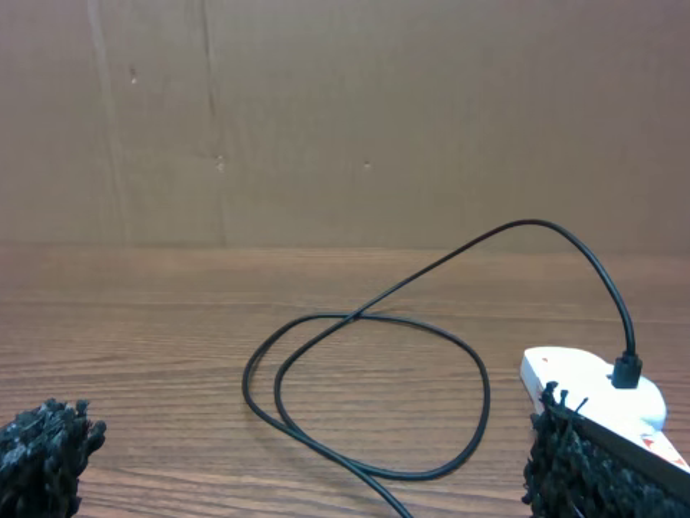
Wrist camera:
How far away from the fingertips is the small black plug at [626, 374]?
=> 27.6 centimetres from the fingertips.
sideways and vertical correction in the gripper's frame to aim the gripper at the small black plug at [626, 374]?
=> It's 19.3 centimetres to the right and 11.4 centimetres down in the gripper's frame.
